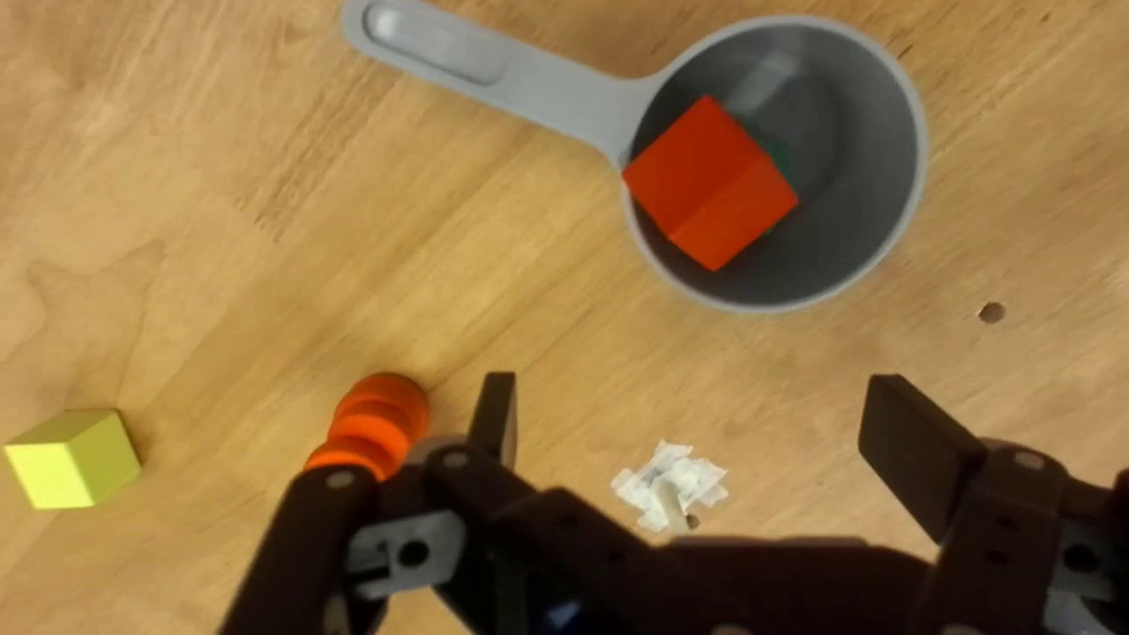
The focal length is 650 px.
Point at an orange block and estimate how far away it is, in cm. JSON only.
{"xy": [703, 179], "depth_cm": 17.1}
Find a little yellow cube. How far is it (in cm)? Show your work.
Position in the image: (72, 457)
Opposite edges: (54, 417), (96, 503)
Size in the image = sqrt((96 - 54)^2 + (503 - 417)^2) = 96 px
Actual size: about 4.3 cm
Distance from the camera = focal length * actual size / size in the image = 650 * 4.3 / 96 = 29.1 cm
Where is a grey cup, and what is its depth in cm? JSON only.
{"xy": [817, 93], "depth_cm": 22.8}
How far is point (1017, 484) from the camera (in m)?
0.106
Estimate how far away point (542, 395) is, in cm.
28.8
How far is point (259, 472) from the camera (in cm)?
31.1
